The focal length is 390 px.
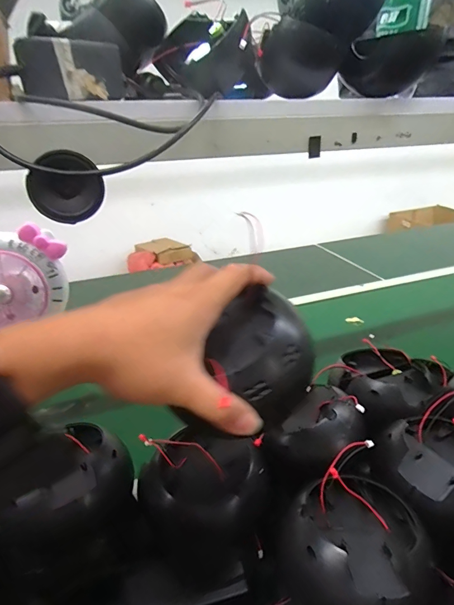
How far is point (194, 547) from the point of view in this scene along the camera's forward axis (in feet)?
1.280

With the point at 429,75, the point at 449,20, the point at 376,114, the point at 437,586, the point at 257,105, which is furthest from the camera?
the point at 449,20

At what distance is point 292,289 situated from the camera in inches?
59.64

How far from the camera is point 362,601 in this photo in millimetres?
292

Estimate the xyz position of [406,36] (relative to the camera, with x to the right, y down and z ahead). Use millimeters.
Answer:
(197, -291, 427)

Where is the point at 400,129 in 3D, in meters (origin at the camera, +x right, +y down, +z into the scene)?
(0.221, -0.221, 0.499)

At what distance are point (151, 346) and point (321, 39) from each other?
1.338 feet

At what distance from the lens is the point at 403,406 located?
0.473m

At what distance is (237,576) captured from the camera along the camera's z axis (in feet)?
1.349

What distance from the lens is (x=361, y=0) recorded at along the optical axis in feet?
1.393

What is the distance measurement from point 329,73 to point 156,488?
0.517 metres

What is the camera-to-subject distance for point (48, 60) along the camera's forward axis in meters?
0.370

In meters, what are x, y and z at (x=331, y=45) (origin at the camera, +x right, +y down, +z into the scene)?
(0.120, -0.295, 0.448)

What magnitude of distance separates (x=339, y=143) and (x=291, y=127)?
2.90 inches

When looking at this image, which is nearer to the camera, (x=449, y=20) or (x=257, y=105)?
(x=257, y=105)

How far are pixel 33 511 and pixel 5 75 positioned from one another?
1.358 ft

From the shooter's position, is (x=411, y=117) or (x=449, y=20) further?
(x=449, y=20)

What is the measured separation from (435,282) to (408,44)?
0.952m

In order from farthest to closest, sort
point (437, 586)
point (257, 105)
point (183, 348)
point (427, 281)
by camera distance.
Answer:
point (427, 281)
point (257, 105)
point (437, 586)
point (183, 348)

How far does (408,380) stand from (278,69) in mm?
432

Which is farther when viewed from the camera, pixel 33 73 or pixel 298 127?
pixel 298 127

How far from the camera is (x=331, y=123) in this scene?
45.7cm

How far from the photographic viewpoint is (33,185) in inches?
13.93
